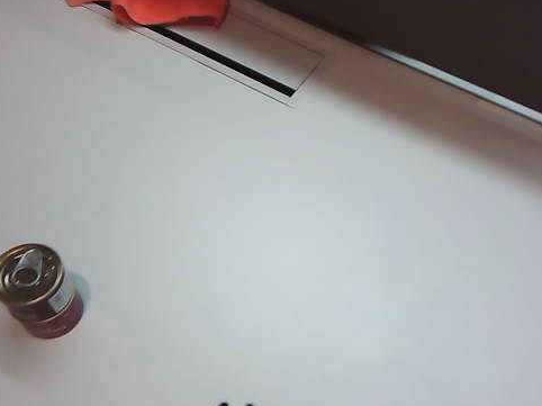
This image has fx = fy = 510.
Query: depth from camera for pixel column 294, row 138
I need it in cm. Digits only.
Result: 60.7
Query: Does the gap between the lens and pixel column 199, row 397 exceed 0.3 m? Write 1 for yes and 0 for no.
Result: 1
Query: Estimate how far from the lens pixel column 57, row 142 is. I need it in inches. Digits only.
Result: 22.8
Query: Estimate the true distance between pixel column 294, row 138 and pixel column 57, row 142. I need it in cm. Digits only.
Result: 26.4
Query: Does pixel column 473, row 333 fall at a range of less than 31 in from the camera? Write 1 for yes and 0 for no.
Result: 1
